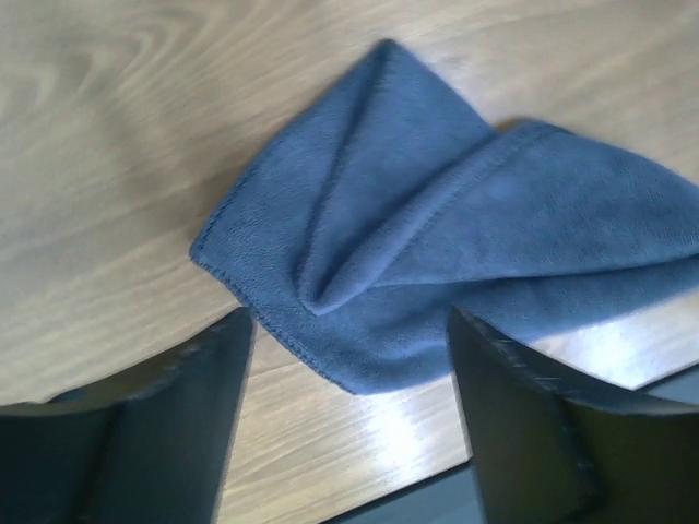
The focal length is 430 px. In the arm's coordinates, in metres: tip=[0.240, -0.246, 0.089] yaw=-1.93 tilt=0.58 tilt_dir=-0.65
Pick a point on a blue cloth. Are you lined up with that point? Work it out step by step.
Blue cloth: pixel (389, 210)
Spot straight below the gripper: (320, 249)
Offset right in the image ~ 0.036 m
Offset up in the image ~ 0.019 m
Image right, in the arm's axes = (cos(yaw), sin(yaw)) = (cos(-1.93), sin(-1.93)) = (-0.352, -0.936)
Image up, in the arm's axes = (-sin(yaw), cos(yaw)) = (0.936, -0.352)
Move = offset right * image right + offset up * image up = 0.036 * (-0.352, -0.936) + 0.019 * (0.936, -0.352) = (0.005, -0.040) m
New position = tip + move = (0.240, -0.246) + (0.005, -0.040) = (0.245, -0.286) m
Distance to move = sqrt(0.005**2 + (-0.040)**2) = 0.040 m
Lined up (within 0.02 m)? 0.040 >= 0.02, so no
